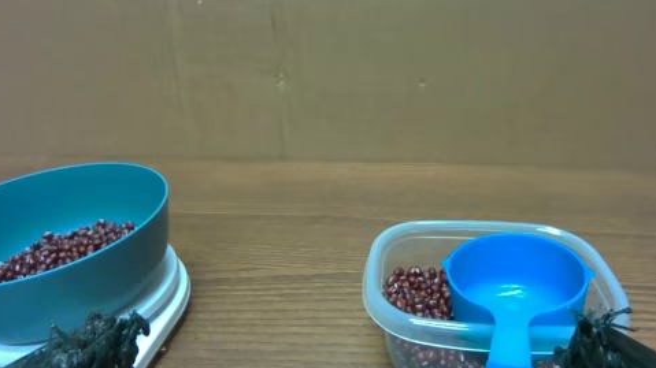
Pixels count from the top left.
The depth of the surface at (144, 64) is 63.1 cm.
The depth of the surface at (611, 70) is 52.3 cm.
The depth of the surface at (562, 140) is 57.0 cm.
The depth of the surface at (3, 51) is 65.8 cm.
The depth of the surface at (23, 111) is 69.7 cm.
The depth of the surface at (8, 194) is 37.6 cm.
